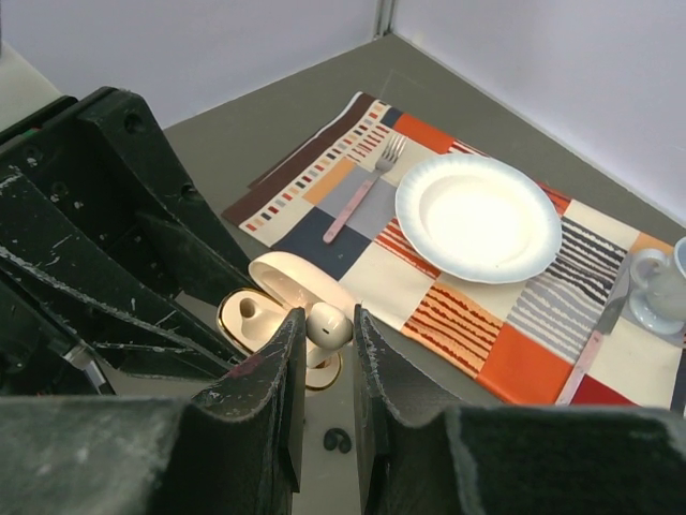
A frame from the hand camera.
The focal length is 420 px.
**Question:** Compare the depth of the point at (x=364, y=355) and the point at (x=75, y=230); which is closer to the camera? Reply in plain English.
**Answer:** The point at (x=364, y=355) is nearer the lens.

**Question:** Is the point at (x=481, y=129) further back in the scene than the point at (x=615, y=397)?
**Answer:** Yes.

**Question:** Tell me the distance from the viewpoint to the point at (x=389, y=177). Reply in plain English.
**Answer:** Maybe 594 millimeters.

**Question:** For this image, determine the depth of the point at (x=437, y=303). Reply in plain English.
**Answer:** Roughly 487 millimeters from the viewpoint.

